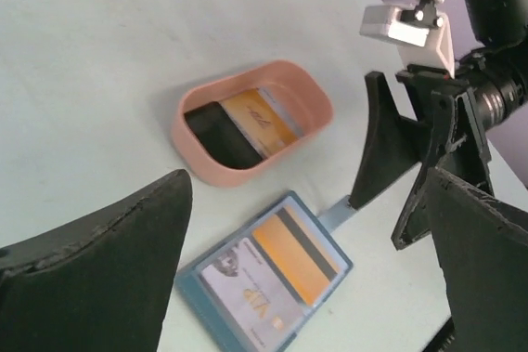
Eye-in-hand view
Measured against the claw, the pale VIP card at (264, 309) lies left.
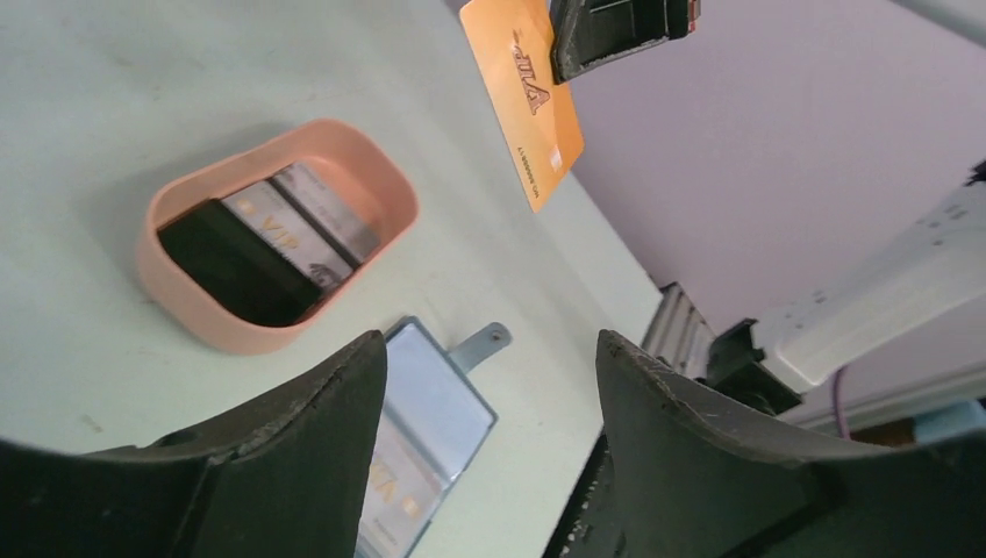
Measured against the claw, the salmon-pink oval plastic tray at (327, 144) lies left.
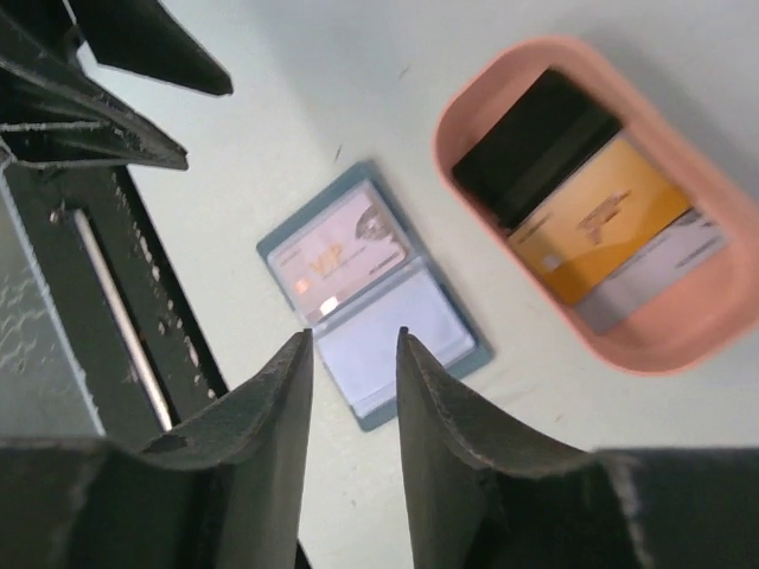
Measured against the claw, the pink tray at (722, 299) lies right.
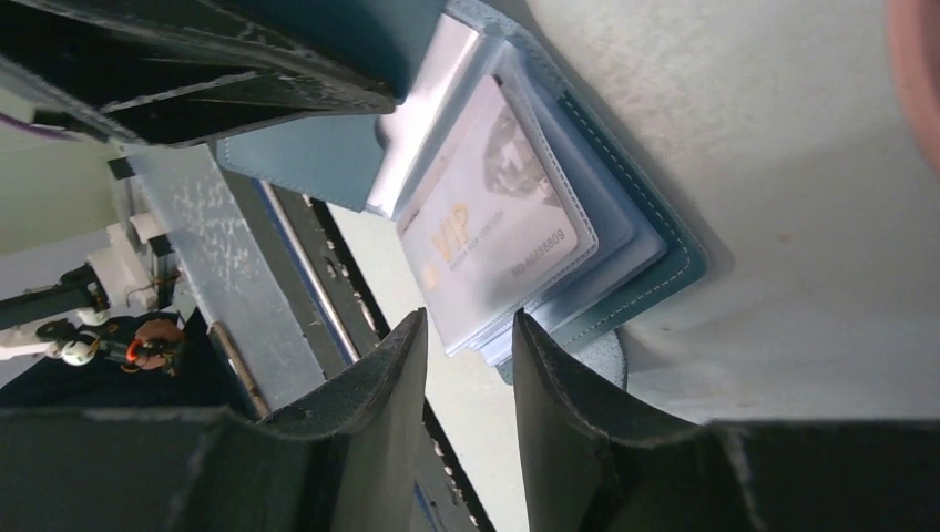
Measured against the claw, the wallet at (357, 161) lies left.
